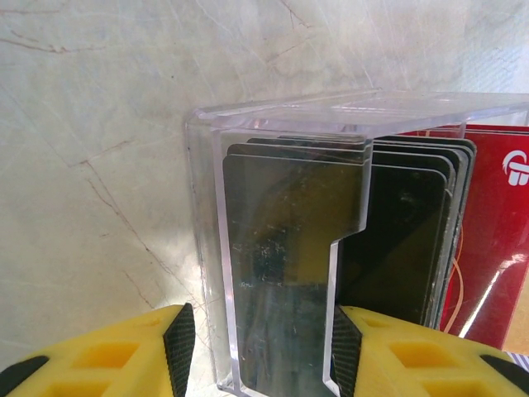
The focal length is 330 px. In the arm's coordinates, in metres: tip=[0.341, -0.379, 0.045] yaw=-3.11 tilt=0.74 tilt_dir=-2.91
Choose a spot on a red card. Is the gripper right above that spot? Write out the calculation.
Red card: at (496, 232)
Where the gripper would land: (242, 307)
Offset right in the image ≈ 0.068 m
Offset up in the image ≈ 0.020 m
Image right, in the arm's axes = (cos(yaw), sin(yaw)) = (cos(-3.11), sin(-3.11)) = (-1.000, -0.032)
Image up, in the arm's axes = (-sin(yaw), cos(yaw)) = (0.032, -1.000)
Move = offset right · image right + offset up · image up = 0.068 · (-1.000, -0.032) + 0.020 · (0.032, -1.000) = (-0.067, -0.022) m
Target = tip + move = (0.341, -0.379) + (-0.067, -0.022) = (0.274, -0.401) m
Length of the move = √((-0.067)² + (-0.022)²) = 0.071 m
Lined up (within 0.02 m)? 0.071 ≥ 0.02, so no
